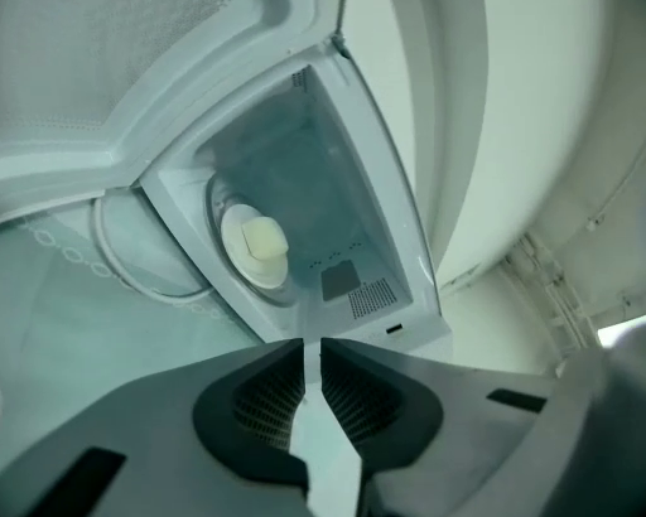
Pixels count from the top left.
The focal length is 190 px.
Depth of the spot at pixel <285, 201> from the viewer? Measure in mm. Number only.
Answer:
407
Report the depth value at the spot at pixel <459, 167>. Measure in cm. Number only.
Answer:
64.4
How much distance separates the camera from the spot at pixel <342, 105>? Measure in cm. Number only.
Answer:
13.1
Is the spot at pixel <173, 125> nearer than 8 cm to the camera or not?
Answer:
No
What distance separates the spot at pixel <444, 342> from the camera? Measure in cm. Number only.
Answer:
22.4
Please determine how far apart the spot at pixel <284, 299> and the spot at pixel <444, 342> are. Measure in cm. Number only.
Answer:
24.3
